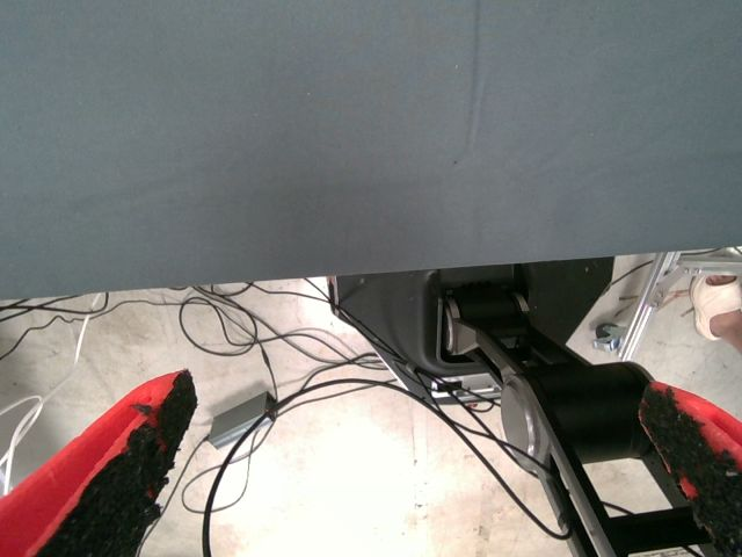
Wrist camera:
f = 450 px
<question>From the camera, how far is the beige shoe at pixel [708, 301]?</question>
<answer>60.2 in</answer>
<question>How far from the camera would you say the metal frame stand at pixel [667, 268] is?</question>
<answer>56.7 in</answer>
